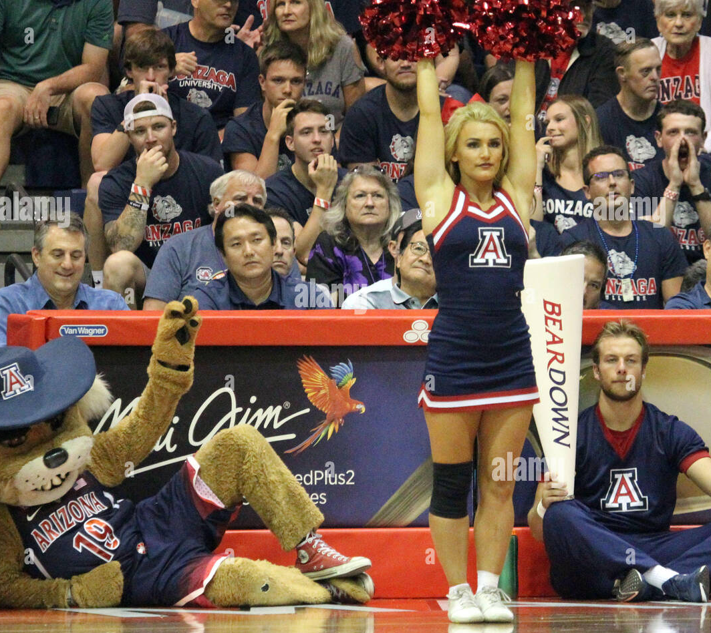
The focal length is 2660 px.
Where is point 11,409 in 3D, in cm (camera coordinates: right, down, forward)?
(-134, 36, 1037)

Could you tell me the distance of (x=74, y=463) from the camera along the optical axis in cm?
1038

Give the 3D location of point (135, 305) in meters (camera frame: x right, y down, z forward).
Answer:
(-1.17, -0.06, 14.20)

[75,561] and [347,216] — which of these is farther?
[347,216]

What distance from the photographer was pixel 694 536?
11.0 metres

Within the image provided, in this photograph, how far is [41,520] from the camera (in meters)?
10.5

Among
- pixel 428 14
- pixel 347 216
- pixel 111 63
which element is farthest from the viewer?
pixel 111 63

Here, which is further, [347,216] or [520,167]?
[347,216]

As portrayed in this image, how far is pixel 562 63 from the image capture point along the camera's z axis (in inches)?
711

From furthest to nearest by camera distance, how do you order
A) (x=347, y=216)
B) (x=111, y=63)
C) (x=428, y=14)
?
(x=111, y=63), (x=347, y=216), (x=428, y=14)

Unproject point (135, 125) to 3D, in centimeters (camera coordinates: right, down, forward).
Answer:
(-124, -108, 1503)

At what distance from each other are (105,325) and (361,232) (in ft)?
11.1

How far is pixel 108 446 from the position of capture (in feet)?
35.6

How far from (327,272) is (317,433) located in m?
3.12

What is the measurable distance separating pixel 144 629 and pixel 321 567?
1.93 m

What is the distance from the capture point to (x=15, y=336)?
1162 cm

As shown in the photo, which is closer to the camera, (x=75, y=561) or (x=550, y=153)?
(x=75, y=561)

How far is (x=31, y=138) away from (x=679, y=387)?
6.48m

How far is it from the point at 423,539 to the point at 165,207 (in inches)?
164

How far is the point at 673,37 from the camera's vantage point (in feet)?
58.1

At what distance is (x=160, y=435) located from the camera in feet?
35.8

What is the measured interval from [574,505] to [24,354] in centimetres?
236

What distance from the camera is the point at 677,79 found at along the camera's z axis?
59.3ft
